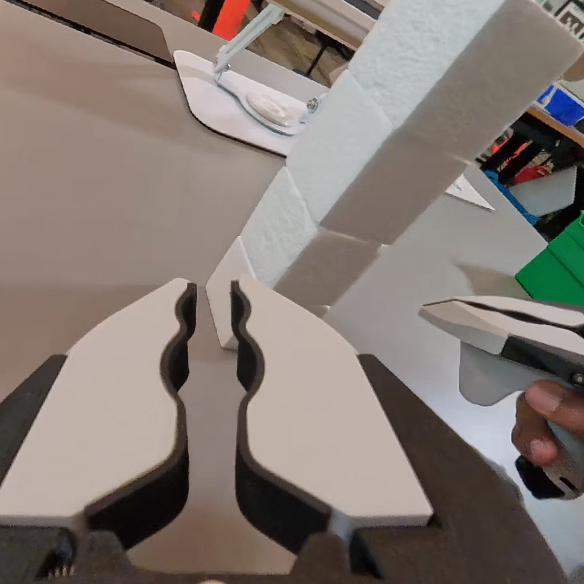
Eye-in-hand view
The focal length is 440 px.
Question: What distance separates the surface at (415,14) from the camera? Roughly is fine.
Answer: Around 17 cm.

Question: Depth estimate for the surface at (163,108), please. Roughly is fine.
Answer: About 41 cm.

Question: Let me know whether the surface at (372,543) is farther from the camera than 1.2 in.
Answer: Yes

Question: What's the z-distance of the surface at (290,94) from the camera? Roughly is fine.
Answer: Maybe 64 cm.

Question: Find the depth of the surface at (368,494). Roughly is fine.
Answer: About 7 cm.

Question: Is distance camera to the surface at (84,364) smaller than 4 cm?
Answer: No

